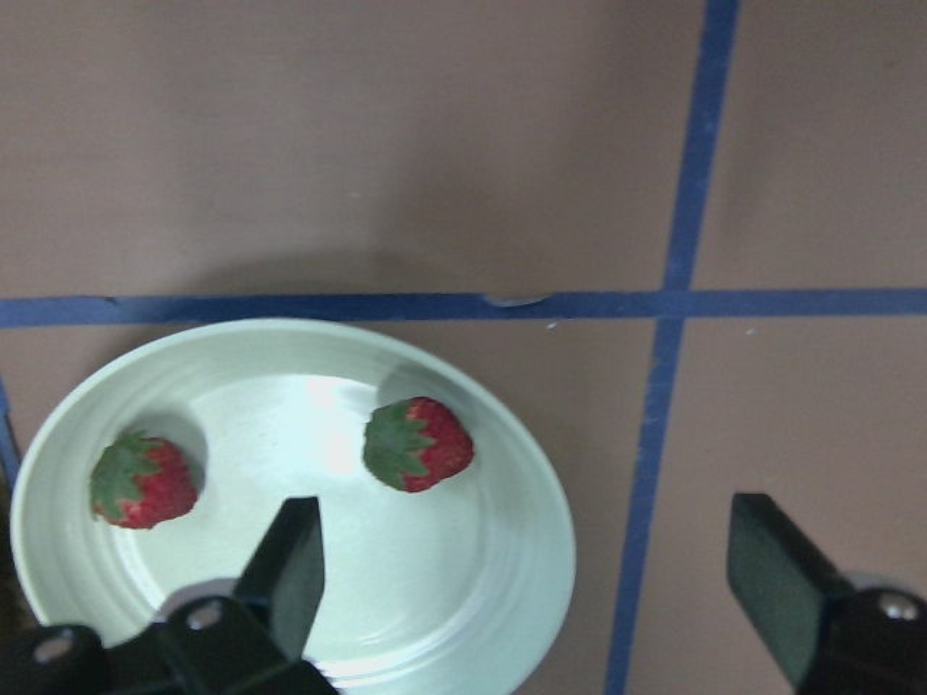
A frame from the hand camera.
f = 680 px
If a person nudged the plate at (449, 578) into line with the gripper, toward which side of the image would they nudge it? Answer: right
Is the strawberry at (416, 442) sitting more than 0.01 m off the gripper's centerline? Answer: yes
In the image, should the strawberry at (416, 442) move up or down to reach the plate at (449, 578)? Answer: down
